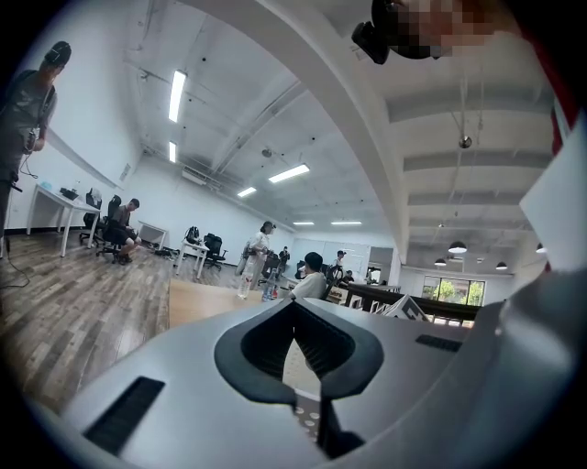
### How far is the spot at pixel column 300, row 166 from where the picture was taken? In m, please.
approximately 2.52 meters

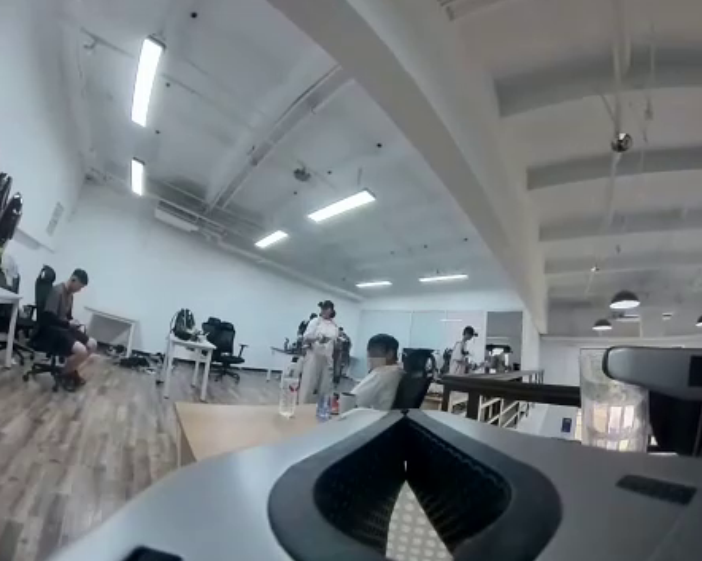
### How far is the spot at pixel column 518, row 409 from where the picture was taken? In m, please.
approximately 2.52 meters

